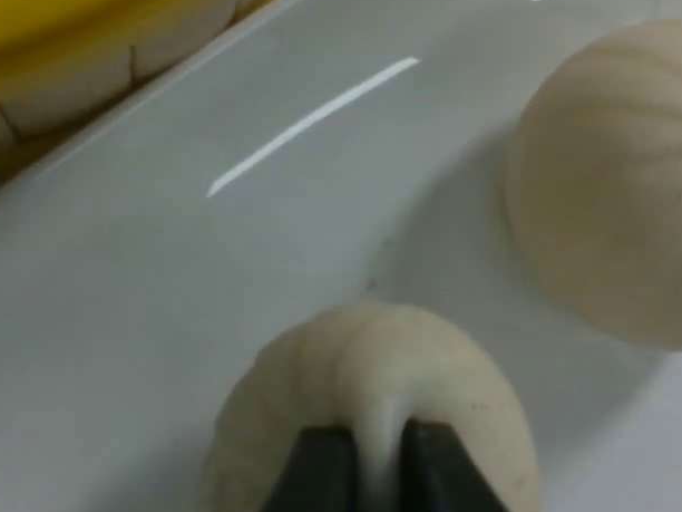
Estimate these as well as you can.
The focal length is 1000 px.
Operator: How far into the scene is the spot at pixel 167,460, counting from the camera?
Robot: Measured from the camera, the spot at pixel 167,460 is 6.1 inches away.
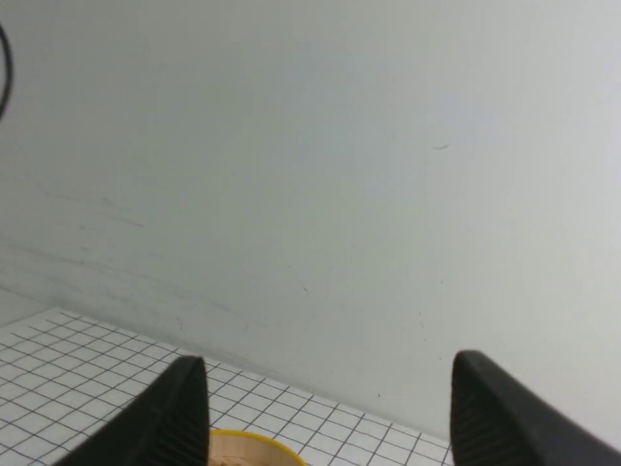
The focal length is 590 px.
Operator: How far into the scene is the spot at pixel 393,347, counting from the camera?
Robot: Measured from the camera, the spot at pixel 393,347 is 36.0 inches away.
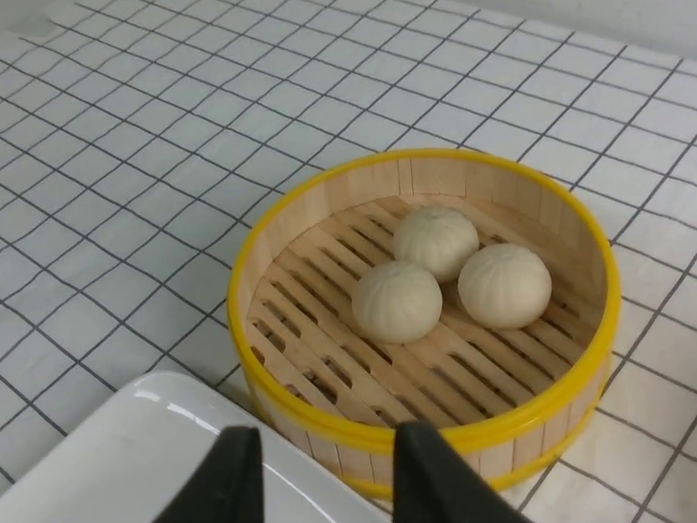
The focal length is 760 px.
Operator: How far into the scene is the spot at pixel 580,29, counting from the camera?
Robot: Measured from the camera, the spot at pixel 580,29 is 27.0 inches away.
